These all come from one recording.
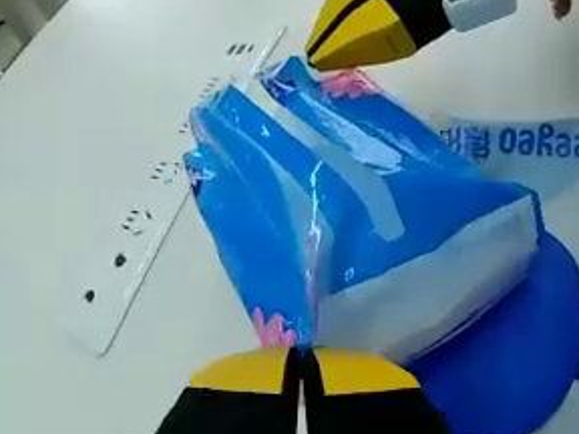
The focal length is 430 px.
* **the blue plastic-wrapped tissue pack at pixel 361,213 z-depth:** 12 centimeters.
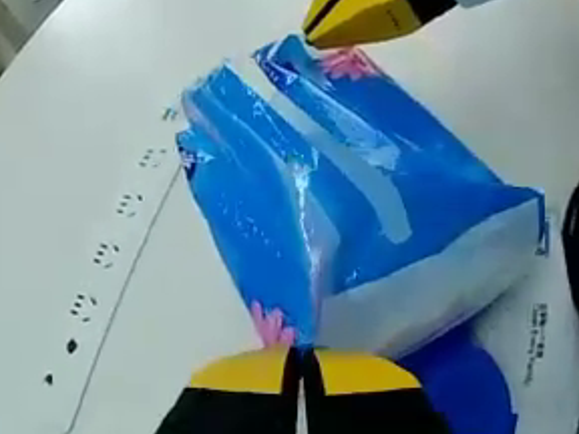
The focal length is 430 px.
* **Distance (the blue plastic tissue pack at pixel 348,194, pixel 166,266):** 18 centimeters.
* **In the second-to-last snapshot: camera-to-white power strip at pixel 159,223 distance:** 28 centimeters.
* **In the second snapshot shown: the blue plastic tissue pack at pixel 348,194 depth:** 12 centimeters.
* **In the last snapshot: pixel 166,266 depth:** 27 centimeters.
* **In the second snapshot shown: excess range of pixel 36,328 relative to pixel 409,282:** 17 centimeters.
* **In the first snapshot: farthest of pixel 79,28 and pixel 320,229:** Pixel 79,28.
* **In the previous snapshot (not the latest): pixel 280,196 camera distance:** 13 centimeters.
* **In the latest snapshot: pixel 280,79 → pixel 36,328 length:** 28 centimeters.
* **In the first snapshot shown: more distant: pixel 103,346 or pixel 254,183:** Pixel 103,346.
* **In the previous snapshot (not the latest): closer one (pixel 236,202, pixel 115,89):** Pixel 236,202.
